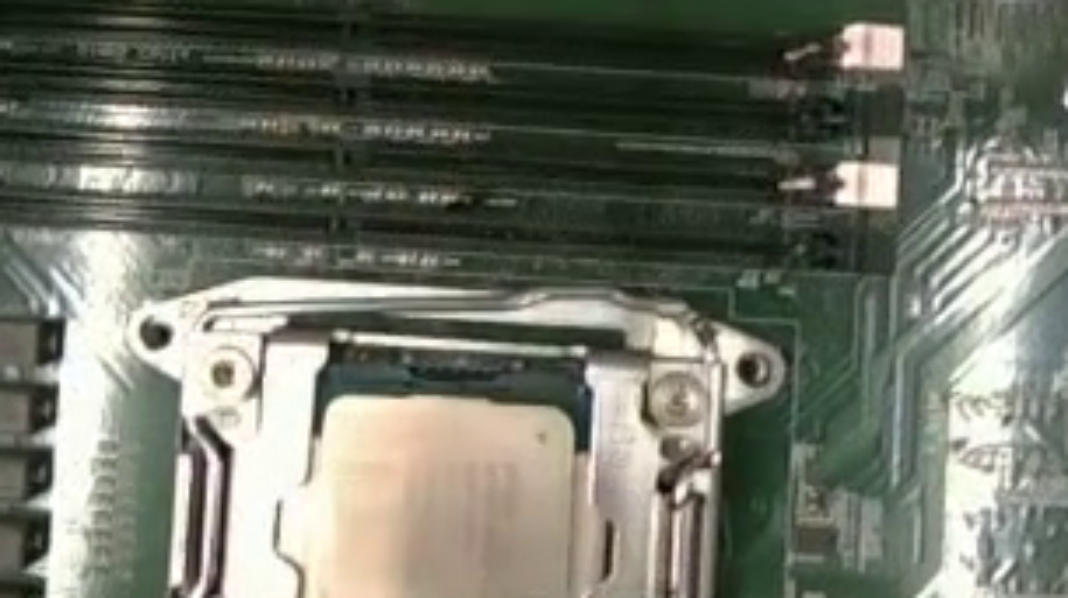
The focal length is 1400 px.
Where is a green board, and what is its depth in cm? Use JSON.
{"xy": [1024, 466], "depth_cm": 21.8}
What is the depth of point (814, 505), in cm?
21.7
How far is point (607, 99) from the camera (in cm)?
21.9
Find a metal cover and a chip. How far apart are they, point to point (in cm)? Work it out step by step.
Metal cover: pixel (681, 533), depth ≈ 21.0 cm
Chip: pixel (435, 526), depth ≈ 20.8 cm
Difference across the image ≈ 3.7 cm
Depth difference = 21.0 - 20.8 = 0.2 cm
Distance = √(difference across the image² + depth difference²) = √(3.7² + 0.2²) = 3.7 cm
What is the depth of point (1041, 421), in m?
0.22
